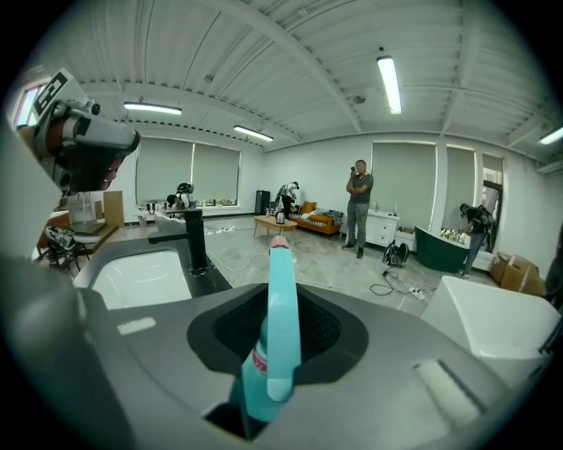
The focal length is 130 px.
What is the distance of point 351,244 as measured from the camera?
97.87 inches

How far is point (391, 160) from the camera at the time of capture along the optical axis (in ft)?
8.123

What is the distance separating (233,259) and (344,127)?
3997 millimetres

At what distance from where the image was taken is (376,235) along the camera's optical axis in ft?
7.956

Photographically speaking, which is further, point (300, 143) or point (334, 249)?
point (300, 143)

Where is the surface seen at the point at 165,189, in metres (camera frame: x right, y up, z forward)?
(-3.710, 1.050, 3.399)

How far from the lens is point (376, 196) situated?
2.851 metres

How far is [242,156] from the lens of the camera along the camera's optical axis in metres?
4.774

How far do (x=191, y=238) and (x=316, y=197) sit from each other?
3896mm

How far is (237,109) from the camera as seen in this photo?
2.327m

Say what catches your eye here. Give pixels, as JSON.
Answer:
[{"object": "teal spray bottle", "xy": [274, 338]}]

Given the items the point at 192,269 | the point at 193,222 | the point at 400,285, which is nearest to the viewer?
the point at 193,222

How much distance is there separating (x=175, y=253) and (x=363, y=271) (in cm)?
216.8

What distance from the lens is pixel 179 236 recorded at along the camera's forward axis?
31.9 centimetres

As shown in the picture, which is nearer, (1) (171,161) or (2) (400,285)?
(2) (400,285)

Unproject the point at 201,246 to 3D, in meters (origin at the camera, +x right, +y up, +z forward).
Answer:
(-0.242, -0.073, 0.360)

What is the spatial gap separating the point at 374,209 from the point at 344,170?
51.41 inches

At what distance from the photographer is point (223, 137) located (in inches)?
160.26
